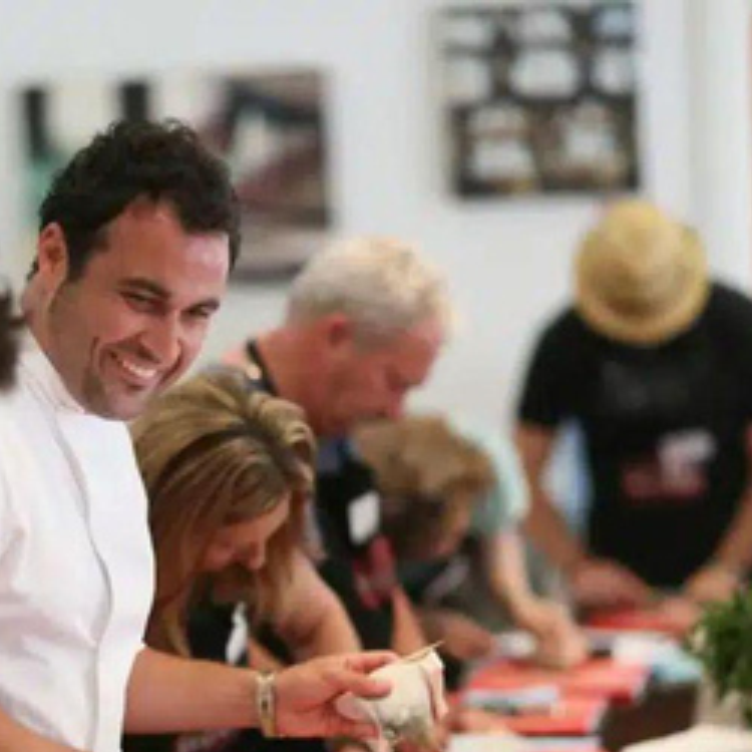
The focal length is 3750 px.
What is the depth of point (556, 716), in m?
5.857
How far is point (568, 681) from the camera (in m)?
6.691
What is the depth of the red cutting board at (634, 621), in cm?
796.0
